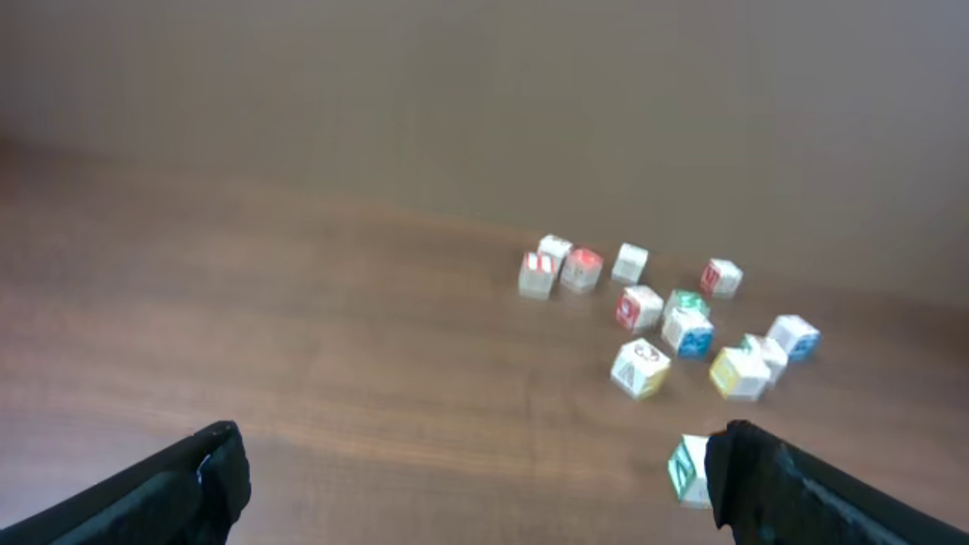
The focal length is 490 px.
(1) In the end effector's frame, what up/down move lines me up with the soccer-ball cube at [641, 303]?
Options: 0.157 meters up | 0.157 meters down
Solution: 0.157 meters down
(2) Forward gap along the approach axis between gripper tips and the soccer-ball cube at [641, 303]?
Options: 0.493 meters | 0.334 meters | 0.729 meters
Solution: 0.334 meters
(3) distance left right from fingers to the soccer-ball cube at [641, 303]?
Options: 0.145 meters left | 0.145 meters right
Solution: 0.145 meters right
